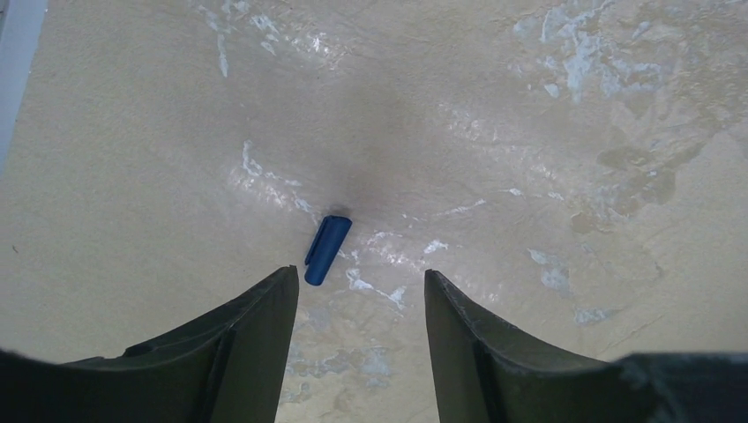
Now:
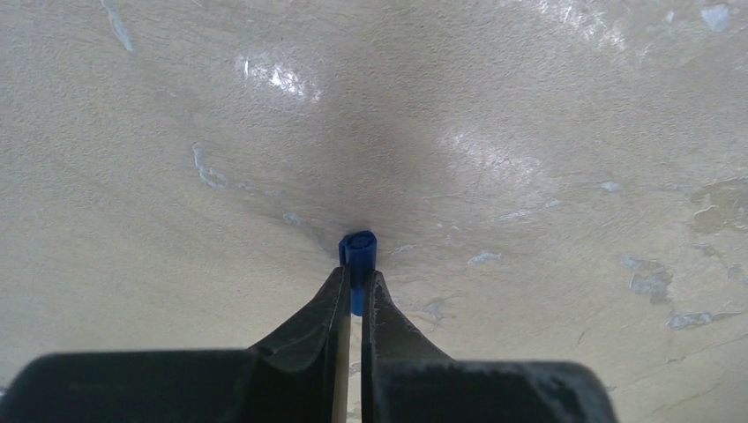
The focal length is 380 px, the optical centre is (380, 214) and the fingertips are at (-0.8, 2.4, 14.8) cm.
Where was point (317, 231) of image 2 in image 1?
[317, 216]
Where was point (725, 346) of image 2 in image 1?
[621, 345]
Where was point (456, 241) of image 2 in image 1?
[415, 230]
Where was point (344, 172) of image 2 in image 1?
[342, 168]
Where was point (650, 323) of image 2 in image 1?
[562, 319]
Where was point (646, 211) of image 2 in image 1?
[540, 213]
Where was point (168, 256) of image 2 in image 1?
[196, 232]
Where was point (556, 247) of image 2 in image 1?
[485, 239]
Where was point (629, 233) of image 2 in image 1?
[532, 230]
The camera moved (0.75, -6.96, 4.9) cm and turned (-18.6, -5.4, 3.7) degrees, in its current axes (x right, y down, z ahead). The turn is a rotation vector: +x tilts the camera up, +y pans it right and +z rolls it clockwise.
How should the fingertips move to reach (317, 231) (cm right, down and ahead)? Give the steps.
In image 1: (317, 216)
Lens distortion: small
Without the rotation = (317, 216) rotated by (18.6, 5.4, -3.7) degrees = (348, 92)
Disparity in y = 92 - 231 = -139 px
Pixels from centre = 92 - 214 = -122 px
Depth = (focal length * move down - pixels from centre * move ahead) / disparity = (380 * (-6.96) - (-122) * 4.9) / (-139) = (-2644.8 - (-597.8)) / (-139) = -2047 / (-139) = 14.7 cm
Right of the camera = (x - centre x) * depth / focal length = (317 - 380) * 14.7 / 380 = -2.4 cm
Down from the camera = (y - centre y) * depth / focal length = (231 - 214) * 14.7 / 380 = 0.7 cm
Offset = (right, down, depth) - fingertips = (-2.4, 0.7, 14.7) - (-0.8, 2.4, 14.8) = (-1.6, -1.7, -0.1) cm
Would the fingertips close on that exact spot? maybe
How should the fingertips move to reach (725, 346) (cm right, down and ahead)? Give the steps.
In image 1: (621, 345)
Lens distortion: small
Without the rotation = (621, 345) rotated by (18.6, 5.4, -3.7) degrees = (665, 204)
Disparity in y = 204 - 346 = -142 px
Pixels from centre = 204 - 214 = -10 px
Depth = (focal length * move down - pixels from centre * move ahead) / disparity = (380 * (-6.96) - (-10) * 4.9) / (-142) = (-2644.8 - (-49)) / (-142) = -2595.8 / (-142) = 18.3 cm
Right of the camera: about 16.9 cm
Down from the camera: about 6.4 cm
Offset = (right, down, depth) - fingertips = (16.9, 6.4, 18.3) - (-0.8, 2.4, 14.8) = (17.7, 4.0, 3.5) cm
Would the fingertips close on that exact spot? no
